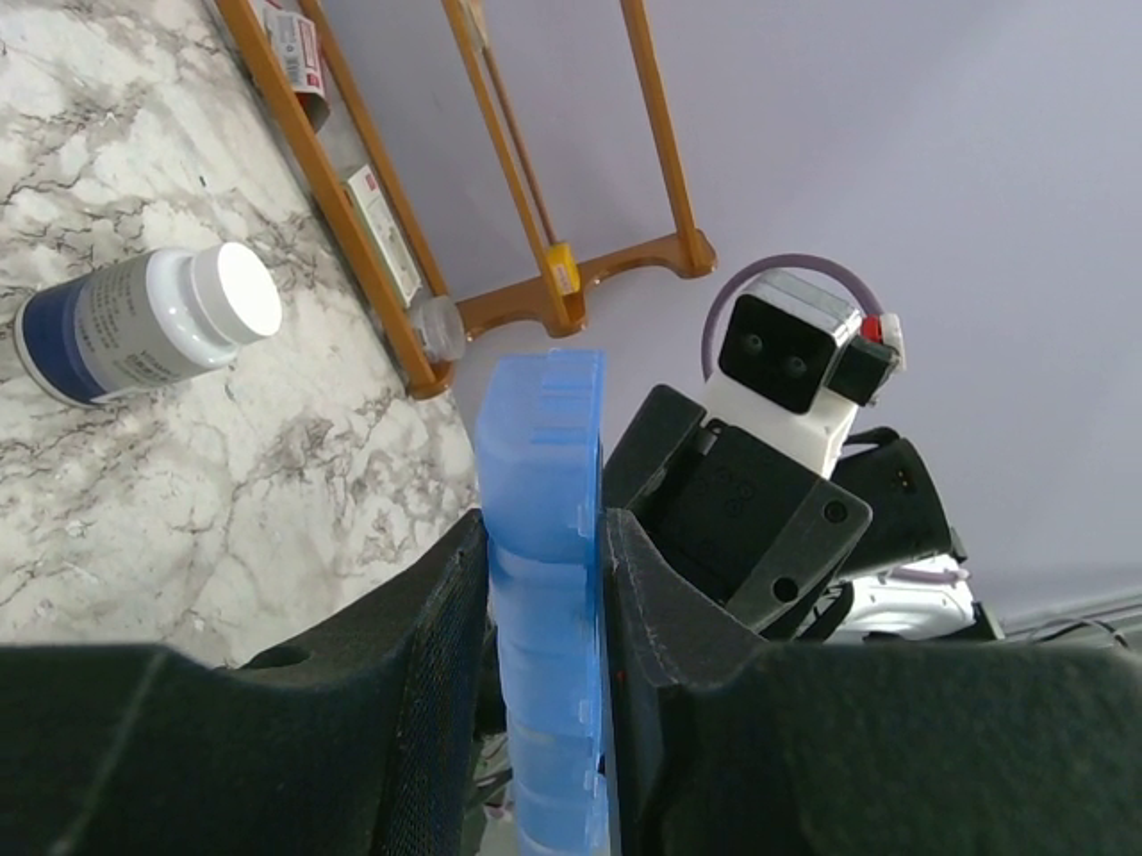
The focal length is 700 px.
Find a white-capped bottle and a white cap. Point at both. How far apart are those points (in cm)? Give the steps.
White-capped bottle: pixel (165, 316), depth ≈ 25.7 cm
White cap: pixel (236, 289), depth ≈ 26.5 cm
Gap across the image ≈ 2.6 cm
Depth gap = 26.5 - 25.7 = 0.8 cm
Straight-line distance = sqrt(gap across the image^2 + depth gap^2) = sqrt(2.6^2 + 0.8^2) = 2.7 cm
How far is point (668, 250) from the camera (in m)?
0.712
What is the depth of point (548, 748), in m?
0.164
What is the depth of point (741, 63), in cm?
70.7
